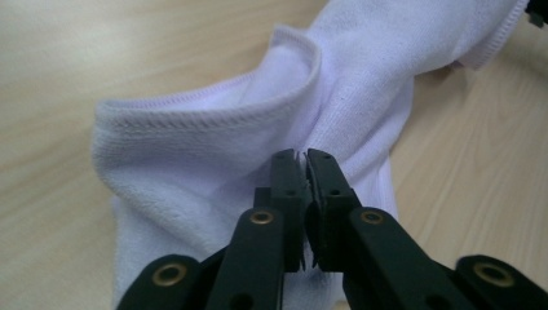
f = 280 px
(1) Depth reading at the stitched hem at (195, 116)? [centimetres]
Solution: Its depth is about 9.1 cm.
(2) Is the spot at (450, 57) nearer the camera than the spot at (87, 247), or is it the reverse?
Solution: Looks like the spot at (87, 247).
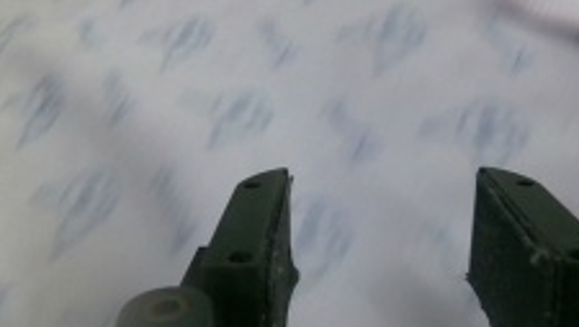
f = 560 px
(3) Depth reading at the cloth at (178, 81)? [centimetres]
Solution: Its depth is about 21.5 cm.
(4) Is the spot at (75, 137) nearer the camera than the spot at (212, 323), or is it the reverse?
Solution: Looks like the spot at (212, 323).
